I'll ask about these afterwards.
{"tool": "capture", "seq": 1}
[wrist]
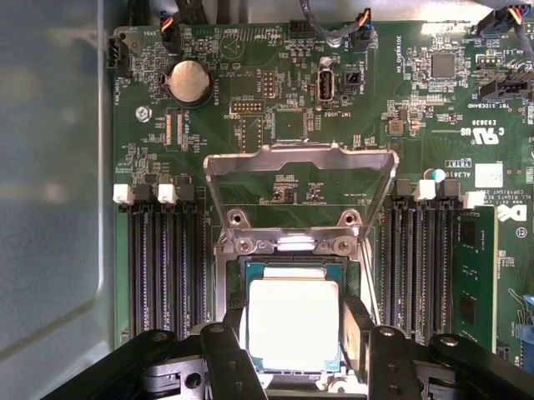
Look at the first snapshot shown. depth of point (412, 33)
About 158mm

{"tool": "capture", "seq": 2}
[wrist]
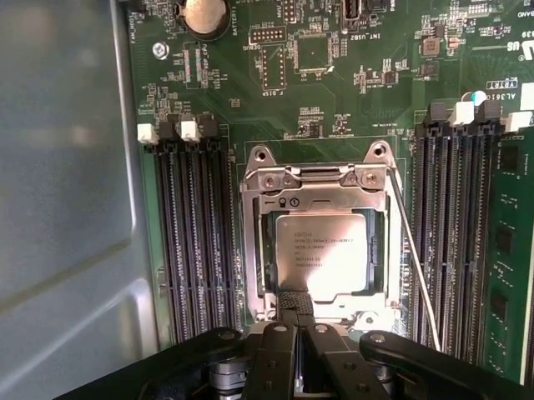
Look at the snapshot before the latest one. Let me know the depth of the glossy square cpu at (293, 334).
About 153mm

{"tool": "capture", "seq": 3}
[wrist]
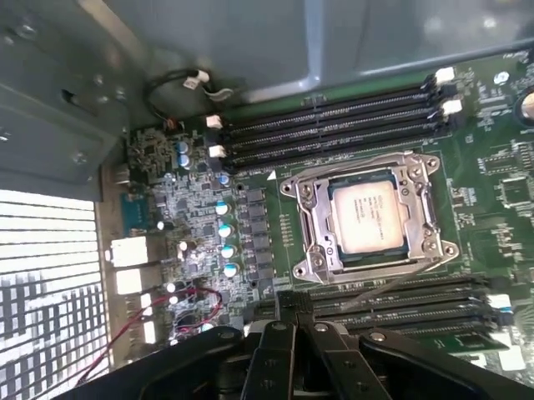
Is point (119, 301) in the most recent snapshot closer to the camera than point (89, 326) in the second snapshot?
Nope

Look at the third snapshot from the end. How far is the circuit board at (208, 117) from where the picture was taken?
About 162mm

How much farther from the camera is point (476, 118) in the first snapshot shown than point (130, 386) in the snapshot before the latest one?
76mm

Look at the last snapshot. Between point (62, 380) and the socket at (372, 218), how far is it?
About 188mm

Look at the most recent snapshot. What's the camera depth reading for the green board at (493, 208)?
About 202mm

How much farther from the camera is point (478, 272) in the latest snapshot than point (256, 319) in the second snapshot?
27mm

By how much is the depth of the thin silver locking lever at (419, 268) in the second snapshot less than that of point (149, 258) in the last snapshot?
48mm

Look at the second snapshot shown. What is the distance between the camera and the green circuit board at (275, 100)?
About 155mm

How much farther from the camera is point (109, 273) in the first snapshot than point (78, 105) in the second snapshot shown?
34mm

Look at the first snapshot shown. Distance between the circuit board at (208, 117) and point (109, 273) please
About 91mm

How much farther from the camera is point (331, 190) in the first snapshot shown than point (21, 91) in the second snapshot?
59mm

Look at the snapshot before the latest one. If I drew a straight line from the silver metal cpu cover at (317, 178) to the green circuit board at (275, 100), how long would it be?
About 42mm

